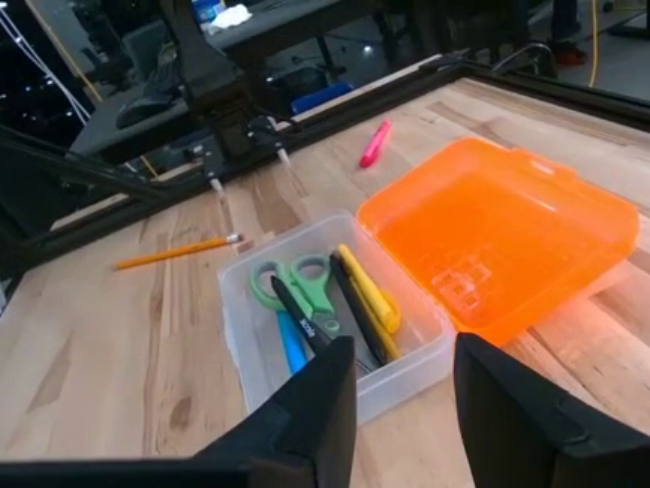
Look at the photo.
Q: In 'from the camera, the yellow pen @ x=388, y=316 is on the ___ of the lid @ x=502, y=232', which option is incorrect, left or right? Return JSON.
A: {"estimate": "right"}
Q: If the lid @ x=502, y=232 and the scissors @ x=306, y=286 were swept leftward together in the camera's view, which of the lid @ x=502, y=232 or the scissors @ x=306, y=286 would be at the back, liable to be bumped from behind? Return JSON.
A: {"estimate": "the lid"}
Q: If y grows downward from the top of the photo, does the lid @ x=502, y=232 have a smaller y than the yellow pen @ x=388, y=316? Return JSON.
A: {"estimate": "yes"}
